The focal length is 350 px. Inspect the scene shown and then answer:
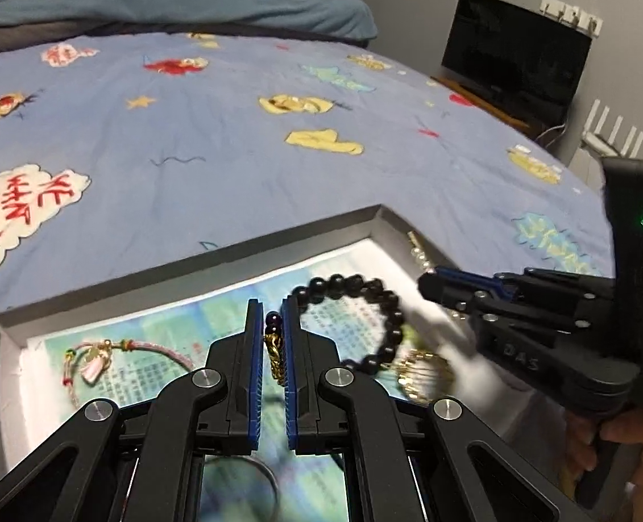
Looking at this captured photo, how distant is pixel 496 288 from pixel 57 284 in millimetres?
281

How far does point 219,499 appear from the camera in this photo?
0.448 ft

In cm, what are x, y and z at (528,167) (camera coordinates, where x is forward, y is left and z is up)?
(56.8, -40.1, 16.4)

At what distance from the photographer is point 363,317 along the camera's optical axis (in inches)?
9.34

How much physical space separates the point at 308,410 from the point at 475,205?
15.09 inches

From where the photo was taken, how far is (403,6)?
1.694m

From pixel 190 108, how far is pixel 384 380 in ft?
1.371

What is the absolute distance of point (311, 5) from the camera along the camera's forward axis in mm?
952

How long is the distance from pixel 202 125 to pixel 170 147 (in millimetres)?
72

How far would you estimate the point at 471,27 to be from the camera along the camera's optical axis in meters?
1.285

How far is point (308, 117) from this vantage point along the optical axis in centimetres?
47.6

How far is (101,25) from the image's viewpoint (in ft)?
2.157

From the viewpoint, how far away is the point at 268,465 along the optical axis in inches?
6.15

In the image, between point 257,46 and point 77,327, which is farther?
point 257,46

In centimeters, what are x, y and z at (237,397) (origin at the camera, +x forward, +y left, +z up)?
(7.7, 1.9, -3.3)

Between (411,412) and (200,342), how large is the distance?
0.496ft

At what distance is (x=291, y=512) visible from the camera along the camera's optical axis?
5.53 inches

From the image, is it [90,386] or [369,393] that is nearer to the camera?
[369,393]

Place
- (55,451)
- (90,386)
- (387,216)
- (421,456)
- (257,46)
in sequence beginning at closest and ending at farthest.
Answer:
(55,451) → (421,456) → (90,386) → (387,216) → (257,46)

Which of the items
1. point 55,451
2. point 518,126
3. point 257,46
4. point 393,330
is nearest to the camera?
point 55,451

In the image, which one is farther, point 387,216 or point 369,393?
point 387,216

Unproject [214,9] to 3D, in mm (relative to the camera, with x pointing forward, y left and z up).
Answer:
(813, 301, 749)

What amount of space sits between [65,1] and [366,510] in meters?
1.135
